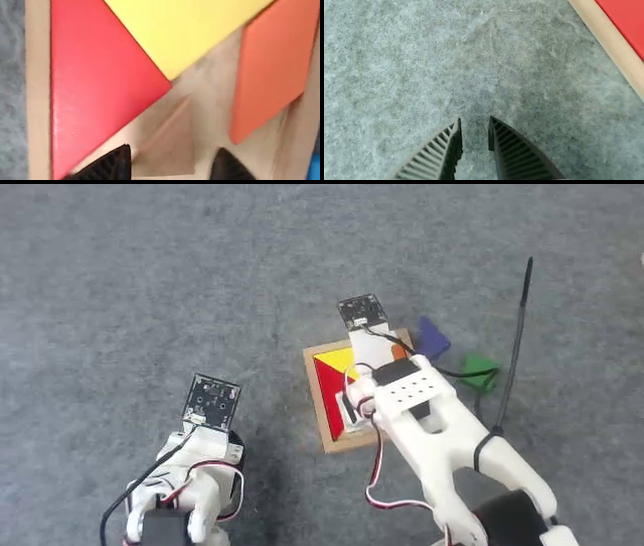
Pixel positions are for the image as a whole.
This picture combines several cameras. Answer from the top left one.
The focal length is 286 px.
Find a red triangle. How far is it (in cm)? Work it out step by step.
Pixel: (95, 84)
Edge pixels: (51, 70), (159, 70)
Apparent span = 159 - 51 = 108 px
Actual span ~ 4.6 cm
Depth = focal length * actual span / apparent span = 286 * 4.6 / 108 = 12.2 cm
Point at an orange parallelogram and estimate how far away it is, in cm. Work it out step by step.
Pixel: (272, 64)
Edge pixels: (241, 44), (310, 59)
Apparent span = sqrt((310 - 241)**2 + (59 - 44)**2) = 71 px
Actual span ~ 2.7 cm
Depth = focal length * actual span / apparent span = 286 * 2.7 / 71 = 10.9 cm
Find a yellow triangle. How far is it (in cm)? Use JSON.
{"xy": [195, 2], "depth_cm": 11.0}
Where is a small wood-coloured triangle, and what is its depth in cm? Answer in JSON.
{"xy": [168, 147], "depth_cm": 12.9}
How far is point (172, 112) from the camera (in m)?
0.127
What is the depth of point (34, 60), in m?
0.120
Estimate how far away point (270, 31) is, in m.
0.110
